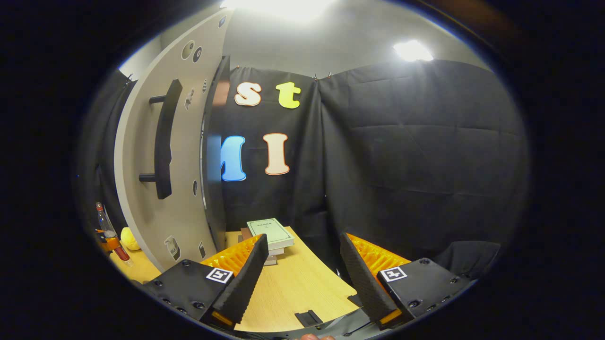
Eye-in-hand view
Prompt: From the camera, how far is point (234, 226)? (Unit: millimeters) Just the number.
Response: 796

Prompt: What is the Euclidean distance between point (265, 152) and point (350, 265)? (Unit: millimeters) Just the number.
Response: 888

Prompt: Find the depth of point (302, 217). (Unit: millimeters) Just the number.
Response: 1022

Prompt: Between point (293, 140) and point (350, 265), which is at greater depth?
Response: point (293, 140)

